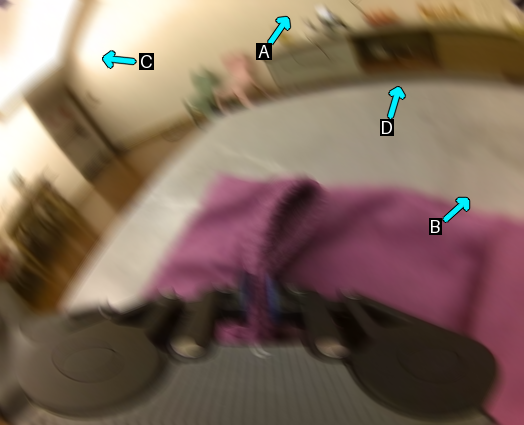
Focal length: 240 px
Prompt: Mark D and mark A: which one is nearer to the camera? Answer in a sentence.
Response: Mark D is closest.

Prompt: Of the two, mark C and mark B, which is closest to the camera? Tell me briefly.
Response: Should be mark B.

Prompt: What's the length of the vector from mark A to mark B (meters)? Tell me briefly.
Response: Estimated: 1.96 metres.

